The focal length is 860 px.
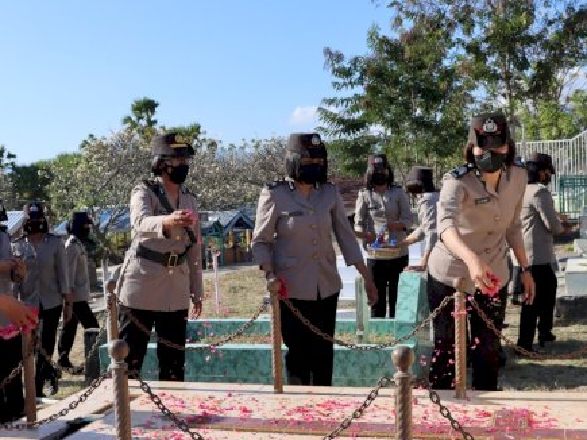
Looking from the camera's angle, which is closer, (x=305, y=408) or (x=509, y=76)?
(x=305, y=408)

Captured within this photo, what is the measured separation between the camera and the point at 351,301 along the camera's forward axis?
1243 centimetres

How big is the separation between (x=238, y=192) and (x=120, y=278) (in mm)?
29062

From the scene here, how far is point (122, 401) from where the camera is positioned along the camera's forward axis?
3722mm

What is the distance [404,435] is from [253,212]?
86.0 ft

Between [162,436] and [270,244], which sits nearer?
[162,436]

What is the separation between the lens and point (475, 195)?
572cm

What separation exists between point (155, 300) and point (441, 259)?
2041 millimetres

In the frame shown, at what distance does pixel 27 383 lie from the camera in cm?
533

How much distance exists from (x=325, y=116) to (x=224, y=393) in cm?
2028

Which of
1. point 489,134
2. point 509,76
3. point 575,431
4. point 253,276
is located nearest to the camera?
point 575,431

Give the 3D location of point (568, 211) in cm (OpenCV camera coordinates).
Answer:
(722, -22, 2273)

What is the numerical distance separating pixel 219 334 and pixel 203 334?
0.61 feet

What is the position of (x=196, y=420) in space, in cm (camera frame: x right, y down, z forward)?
(-60, 123, 525)

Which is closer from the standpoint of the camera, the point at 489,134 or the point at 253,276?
the point at 489,134

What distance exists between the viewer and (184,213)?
5.50 m

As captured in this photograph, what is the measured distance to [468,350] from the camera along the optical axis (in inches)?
250

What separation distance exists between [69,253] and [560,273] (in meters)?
8.75

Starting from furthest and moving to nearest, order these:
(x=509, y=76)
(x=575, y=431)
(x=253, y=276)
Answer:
(x=509, y=76), (x=253, y=276), (x=575, y=431)

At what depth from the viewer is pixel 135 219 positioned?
595cm

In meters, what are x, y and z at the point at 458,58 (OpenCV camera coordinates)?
(4.54, -4.44, 24.06)

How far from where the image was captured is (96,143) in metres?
27.8

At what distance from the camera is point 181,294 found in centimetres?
623
